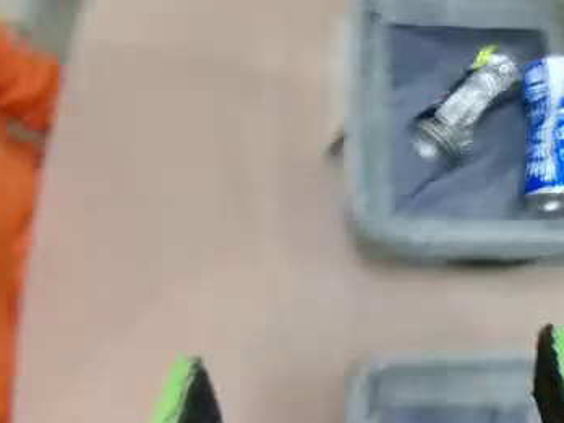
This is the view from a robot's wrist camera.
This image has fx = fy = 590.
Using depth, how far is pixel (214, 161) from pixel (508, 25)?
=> 0.324 m
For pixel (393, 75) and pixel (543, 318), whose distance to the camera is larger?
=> Pixel (393, 75)
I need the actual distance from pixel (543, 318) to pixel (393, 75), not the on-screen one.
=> 0.265 m
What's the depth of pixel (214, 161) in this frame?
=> 0.547 m
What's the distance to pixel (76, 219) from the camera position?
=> 0.549 m
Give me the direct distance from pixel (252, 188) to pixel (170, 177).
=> 0.080 m
